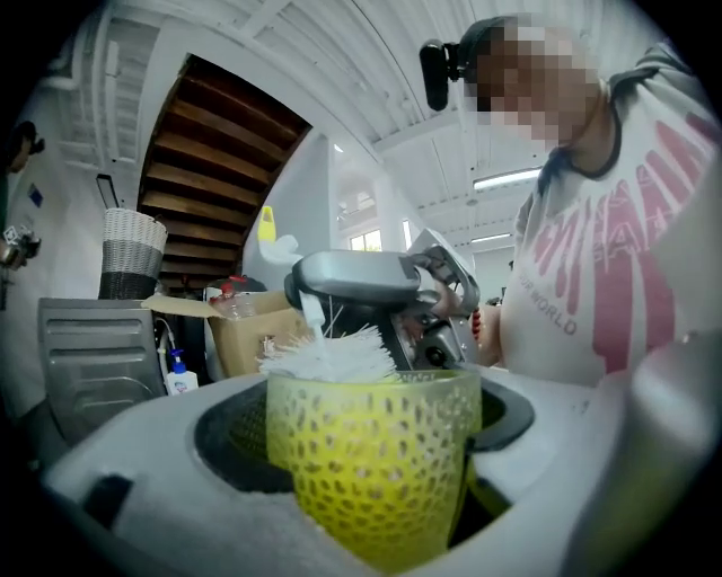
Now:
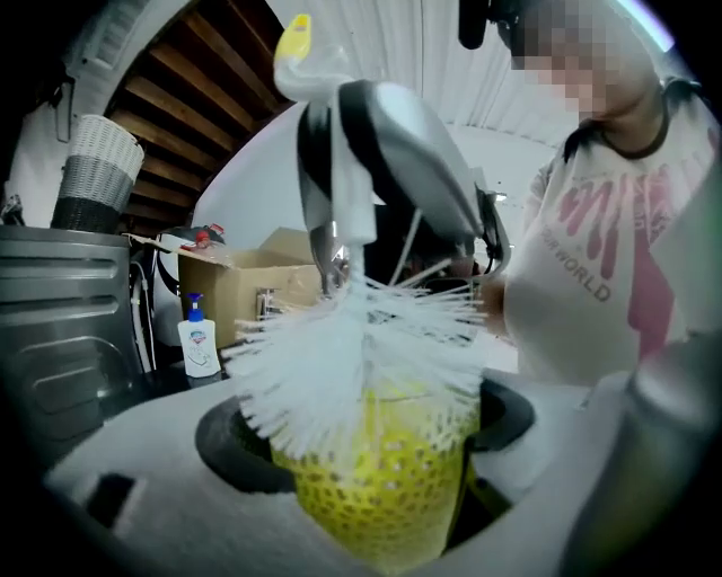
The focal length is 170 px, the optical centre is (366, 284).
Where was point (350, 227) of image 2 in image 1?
moved
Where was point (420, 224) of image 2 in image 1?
moved
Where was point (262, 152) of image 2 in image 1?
[283, 198]
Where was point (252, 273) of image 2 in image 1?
[249, 321]
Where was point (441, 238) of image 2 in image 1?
moved
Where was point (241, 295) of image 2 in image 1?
[242, 342]
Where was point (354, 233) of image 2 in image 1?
moved
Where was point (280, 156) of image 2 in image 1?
[298, 197]
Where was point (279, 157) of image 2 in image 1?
[297, 198]
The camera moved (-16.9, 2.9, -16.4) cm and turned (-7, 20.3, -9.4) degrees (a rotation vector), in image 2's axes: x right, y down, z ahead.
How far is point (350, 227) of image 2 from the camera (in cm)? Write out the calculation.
Same point in image 1: it moved, so can't triangulate
Depth by eye ≈ 4.7 cm
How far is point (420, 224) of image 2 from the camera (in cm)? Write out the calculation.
Same point in image 1: it moved, so can't triangulate
Depth by eye ≈ 7.9 cm
